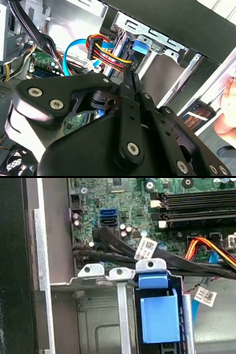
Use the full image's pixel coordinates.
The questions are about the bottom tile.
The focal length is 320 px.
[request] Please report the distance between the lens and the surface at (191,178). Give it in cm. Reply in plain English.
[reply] The distance from the camera to the surface at (191,178) is 32.2 centimeters.
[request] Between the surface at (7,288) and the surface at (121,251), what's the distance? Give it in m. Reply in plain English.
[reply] The real-world distance between the surface at (7,288) and the surface at (121,251) is approximately 0.115 meters.
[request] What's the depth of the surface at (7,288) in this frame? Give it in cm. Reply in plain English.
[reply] The camera is separated from the surface at (7,288) by 17.0 centimeters.
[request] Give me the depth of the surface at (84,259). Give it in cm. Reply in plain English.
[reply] In this image, the depth of the surface at (84,259) is roughly 31.6 centimeters.
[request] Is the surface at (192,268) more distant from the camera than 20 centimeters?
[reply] Yes.
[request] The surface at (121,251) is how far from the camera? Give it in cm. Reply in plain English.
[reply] The range from the camera to the surface at (121,251) is 26.5 centimeters.
